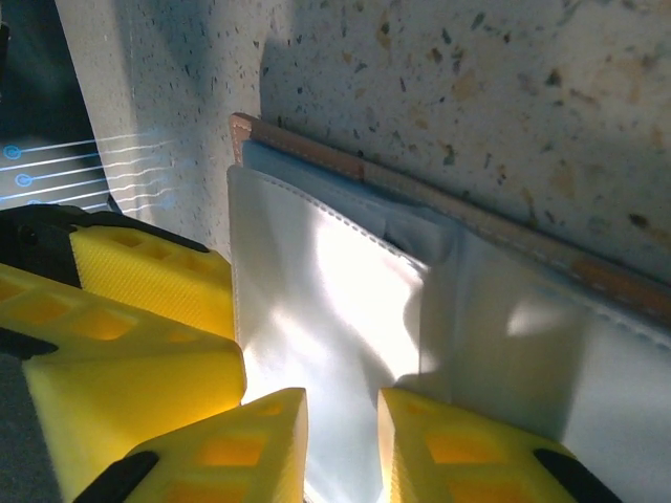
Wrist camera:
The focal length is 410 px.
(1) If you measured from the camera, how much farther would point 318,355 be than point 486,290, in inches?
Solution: 1.6
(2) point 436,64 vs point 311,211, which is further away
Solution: point 311,211
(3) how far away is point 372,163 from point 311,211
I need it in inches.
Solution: 0.7
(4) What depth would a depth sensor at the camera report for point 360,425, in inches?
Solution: 4.1
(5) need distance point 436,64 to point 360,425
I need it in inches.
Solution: 3.3
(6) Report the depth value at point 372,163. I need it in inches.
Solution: 3.3
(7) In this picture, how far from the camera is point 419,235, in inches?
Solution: 2.9
